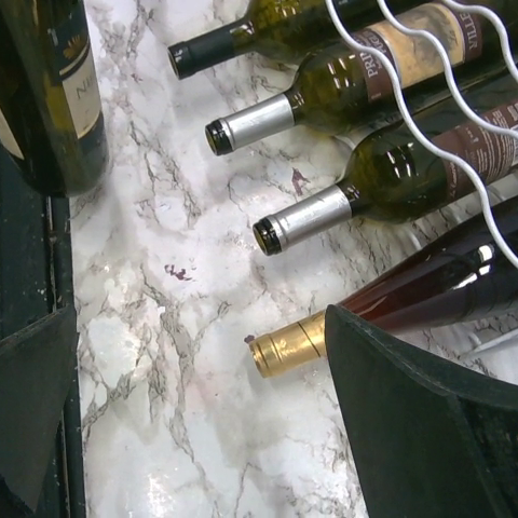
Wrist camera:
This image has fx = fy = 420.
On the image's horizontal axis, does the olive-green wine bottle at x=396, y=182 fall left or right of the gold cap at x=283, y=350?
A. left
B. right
B
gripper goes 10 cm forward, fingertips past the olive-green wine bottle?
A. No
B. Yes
A
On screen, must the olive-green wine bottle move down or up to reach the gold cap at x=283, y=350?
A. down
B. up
A
